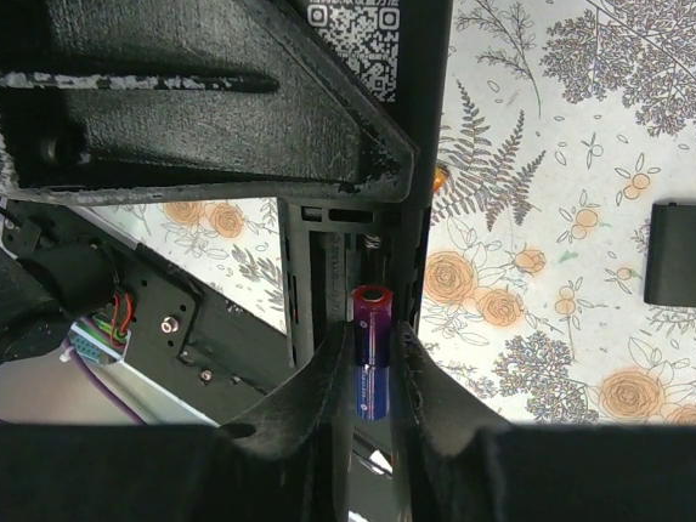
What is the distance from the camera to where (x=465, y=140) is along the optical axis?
330 mm

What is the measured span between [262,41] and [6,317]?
1.061 ft

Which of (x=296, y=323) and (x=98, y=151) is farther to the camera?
(x=296, y=323)

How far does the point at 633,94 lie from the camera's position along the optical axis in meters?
0.290

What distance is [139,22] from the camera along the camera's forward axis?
10.0cm

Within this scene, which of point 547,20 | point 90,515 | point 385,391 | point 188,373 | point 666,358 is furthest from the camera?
point 188,373

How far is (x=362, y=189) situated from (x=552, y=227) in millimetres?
247

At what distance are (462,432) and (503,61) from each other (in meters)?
0.287

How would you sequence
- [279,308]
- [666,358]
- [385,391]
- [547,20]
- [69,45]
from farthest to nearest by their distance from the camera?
[279,308], [666,358], [547,20], [385,391], [69,45]

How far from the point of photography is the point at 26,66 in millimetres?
96

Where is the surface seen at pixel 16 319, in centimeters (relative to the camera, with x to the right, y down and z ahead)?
(-21.3, 3.8, 34.7)

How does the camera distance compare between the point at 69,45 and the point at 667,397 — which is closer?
the point at 69,45

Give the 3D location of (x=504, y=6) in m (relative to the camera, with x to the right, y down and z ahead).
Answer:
(0.091, -0.147, 0.300)

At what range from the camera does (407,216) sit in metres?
0.131

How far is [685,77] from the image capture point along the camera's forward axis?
0.279 metres

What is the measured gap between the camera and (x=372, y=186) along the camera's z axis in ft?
0.379

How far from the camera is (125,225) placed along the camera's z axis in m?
0.449

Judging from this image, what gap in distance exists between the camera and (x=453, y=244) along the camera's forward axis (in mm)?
355

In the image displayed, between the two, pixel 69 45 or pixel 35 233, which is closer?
pixel 69 45

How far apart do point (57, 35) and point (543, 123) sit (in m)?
0.276

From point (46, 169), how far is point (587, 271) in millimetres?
309

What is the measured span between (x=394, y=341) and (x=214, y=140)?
2.42 inches

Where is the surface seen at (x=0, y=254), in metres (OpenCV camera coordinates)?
(-0.236, -0.004, 0.367)
